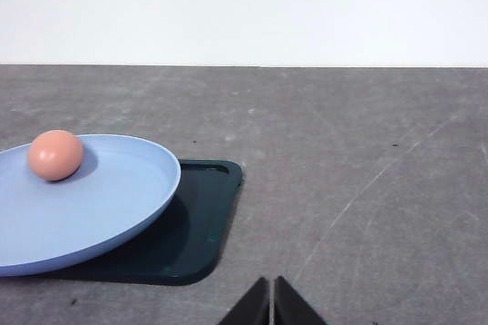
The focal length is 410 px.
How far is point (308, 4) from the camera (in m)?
0.648
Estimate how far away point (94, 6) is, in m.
0.672
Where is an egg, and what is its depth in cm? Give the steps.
Location: (55, 152)
Opposite edges: (55, 130), (55, 180)
Size in pixels = 180 - 130 = 50 px
True size ≈ 4.8 cm
Depth = focal length * true size / size in pixels = 410 * 4.8 / 50 = 39.4 cm
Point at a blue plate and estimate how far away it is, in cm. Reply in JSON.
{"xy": [37, 225], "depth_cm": 33.0}
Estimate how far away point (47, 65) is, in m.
0.719
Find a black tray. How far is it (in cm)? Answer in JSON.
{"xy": [176, 252], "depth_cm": 30.5}
